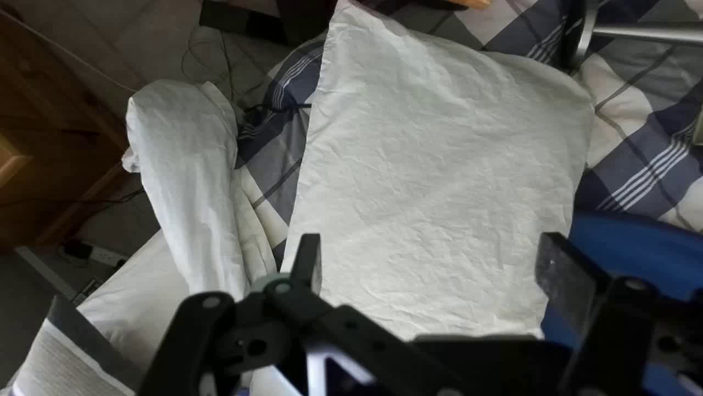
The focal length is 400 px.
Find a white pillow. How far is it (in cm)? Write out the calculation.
Pixel: (450, 128)
Endpoints: (306, 150), (570, 219)
Size in the image = √((570 - 306)² + (219 - 150)²) = 273 px
Actual size ≈ 40.7 cm
Depth = focal length × actual size / size in the image = 400 × 40.7 / 273 = 59.6 cm
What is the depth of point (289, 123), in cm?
68.9
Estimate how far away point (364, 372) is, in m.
0.080
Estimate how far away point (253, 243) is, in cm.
67.0
